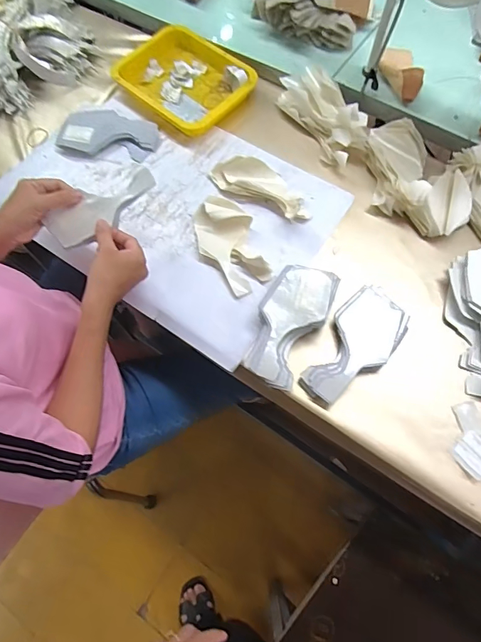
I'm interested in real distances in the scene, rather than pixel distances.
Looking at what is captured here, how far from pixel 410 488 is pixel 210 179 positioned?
0.608 meters

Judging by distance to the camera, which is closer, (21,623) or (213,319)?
(213,319)

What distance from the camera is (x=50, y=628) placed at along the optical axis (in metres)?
1.165

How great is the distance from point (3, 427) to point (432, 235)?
66.3cm

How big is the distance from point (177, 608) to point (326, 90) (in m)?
1.286

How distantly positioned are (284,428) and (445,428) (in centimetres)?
73.1

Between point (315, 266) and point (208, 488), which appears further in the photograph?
point (208, 488)

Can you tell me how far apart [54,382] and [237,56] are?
707 millimetres

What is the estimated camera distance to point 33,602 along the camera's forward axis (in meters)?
1.181

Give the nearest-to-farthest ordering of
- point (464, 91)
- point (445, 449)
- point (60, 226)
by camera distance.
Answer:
1. point (445, 449)
2. point (60, 226)
3. point (464, 91)

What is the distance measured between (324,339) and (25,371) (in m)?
0.431

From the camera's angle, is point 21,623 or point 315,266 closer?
point 315,266

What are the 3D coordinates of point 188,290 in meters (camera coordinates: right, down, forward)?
(-0.087, -0.051, 0.702)

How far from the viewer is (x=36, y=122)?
85.4 cm

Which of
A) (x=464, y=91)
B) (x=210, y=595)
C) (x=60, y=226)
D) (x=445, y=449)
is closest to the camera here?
(x=445, y=449)

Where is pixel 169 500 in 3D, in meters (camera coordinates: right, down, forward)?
(-0.209, 0.527, 1.238)

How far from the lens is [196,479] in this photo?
1.246 m

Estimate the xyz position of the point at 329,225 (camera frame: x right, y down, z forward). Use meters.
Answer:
(0.154, -0.167, 0.731)

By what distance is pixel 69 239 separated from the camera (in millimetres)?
664

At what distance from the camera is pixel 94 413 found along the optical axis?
573 millimetres

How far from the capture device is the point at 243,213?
718 mm

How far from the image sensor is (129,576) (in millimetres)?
1185

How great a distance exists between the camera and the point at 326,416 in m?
0.619
